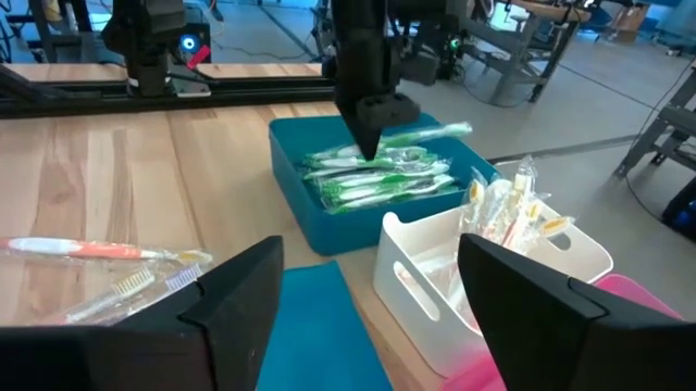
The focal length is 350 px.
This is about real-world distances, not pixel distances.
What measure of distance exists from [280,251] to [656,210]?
9.423ft

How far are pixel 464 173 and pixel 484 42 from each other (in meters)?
3.470

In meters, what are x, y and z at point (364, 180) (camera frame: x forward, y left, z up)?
(0.434, -0.023, 0.014)

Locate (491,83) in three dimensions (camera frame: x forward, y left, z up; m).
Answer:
(3.353, -1.375, 1.039)

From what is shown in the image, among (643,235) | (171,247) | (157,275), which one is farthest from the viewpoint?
(643,235)

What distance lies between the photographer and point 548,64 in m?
3.308

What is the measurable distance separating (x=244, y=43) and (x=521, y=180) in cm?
327.7

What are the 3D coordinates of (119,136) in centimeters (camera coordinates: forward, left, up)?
(47.3, 30.5, 7.6)

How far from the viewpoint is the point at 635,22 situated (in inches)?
218.29

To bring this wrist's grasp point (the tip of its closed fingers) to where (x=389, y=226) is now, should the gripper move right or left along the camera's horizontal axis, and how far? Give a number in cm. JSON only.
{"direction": "right", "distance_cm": 2.8}

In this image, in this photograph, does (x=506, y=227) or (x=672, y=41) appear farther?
(x=672, y=41)

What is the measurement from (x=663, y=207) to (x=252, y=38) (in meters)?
3.448

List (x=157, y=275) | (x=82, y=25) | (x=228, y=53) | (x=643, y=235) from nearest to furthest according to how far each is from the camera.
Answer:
(x=157, y=275)
(x=643, y=235)
(x=82, y=25)
(x=228, y=53)

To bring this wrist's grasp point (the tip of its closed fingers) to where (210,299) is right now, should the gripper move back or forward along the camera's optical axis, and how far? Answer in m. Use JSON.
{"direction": "back", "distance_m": 0.042}

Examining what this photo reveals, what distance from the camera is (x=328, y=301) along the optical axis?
330 millimetres

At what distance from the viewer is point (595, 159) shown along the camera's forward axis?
8.670ft

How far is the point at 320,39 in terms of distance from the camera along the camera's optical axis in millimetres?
3201

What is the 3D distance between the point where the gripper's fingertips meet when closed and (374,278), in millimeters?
250

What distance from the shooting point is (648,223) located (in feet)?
6.843

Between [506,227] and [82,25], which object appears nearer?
[506,227]

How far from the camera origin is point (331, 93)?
0.671 meters

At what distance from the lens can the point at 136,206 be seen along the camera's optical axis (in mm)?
381

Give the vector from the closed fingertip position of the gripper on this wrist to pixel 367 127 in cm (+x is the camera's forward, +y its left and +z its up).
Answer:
(22.2, -0.9, 7.9)

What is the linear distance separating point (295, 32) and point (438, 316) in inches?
153.21

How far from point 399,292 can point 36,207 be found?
369 millimetres

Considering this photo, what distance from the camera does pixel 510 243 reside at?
1.050 ft

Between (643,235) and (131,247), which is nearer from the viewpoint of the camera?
(131,247)
